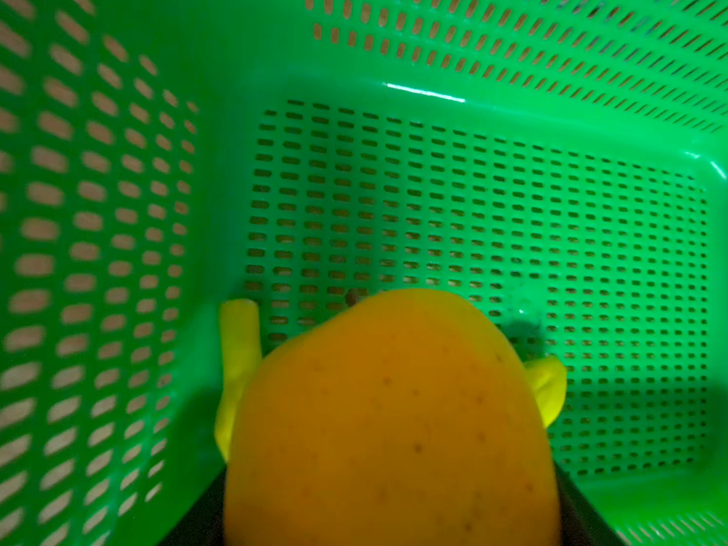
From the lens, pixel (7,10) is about three inches away.
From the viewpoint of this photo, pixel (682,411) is seven inches away.
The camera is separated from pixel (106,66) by four inches.
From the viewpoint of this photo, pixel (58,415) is four inches away.
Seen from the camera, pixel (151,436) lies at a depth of five inches.
